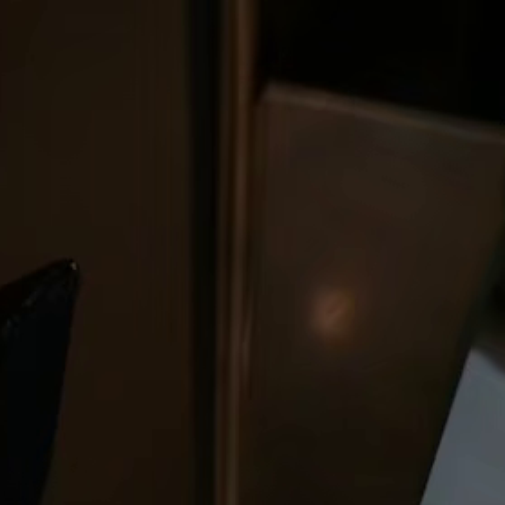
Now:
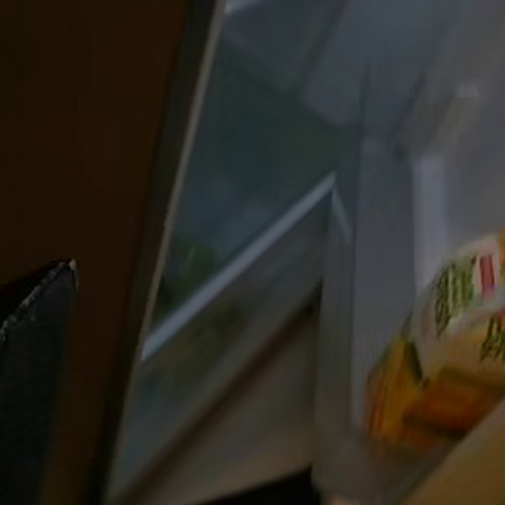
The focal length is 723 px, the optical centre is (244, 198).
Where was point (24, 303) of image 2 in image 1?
on the gripper
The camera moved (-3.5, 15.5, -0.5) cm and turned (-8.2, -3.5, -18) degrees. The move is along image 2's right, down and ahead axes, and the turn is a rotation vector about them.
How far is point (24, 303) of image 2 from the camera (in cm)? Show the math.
Same point in image 1: it moves with the camera, so can't triangulate
Depth ~ 9.0 cm
